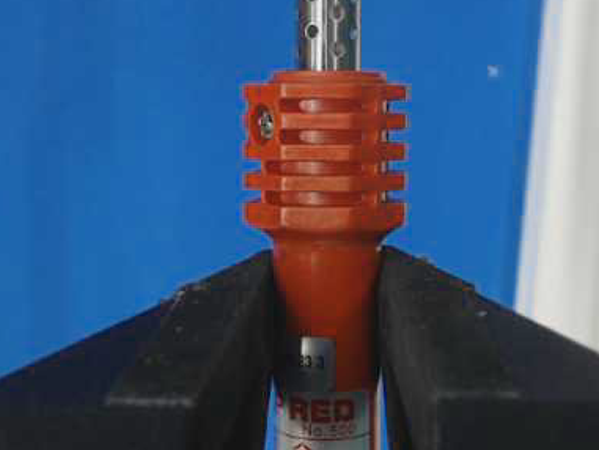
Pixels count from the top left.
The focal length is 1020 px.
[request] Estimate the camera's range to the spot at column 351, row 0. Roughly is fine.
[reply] roughly 15 centimetres
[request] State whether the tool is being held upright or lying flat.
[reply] Held upright.
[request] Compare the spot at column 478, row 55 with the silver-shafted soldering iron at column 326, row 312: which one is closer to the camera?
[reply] the silver-shafted soldering iron at column 326, row 312
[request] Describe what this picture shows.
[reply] Two black gripper fingers hold an orange-handled tool with a perforated metal shaft, which looks like a soldering iron, in front of a blue background.
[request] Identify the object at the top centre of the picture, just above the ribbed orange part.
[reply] It is a shiny metal tube with small round holes in it.
